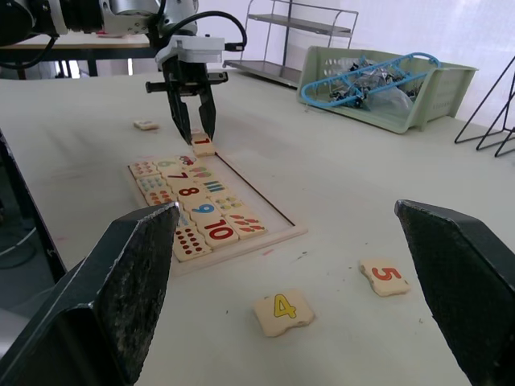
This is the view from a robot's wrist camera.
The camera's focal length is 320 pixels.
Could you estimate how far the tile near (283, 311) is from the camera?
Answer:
~21.0 cm
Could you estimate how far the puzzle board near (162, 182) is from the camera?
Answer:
~34.4 cm
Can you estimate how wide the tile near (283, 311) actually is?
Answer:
~3.5 cm
